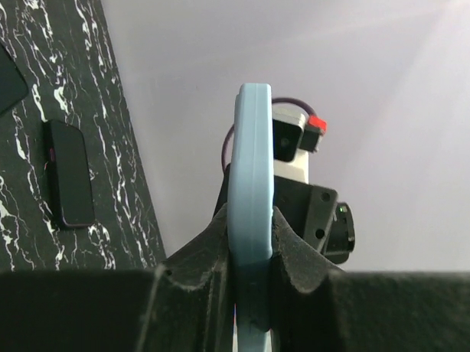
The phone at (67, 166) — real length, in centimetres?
~15.0 cm
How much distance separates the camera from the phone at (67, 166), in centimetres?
~45.4 cm
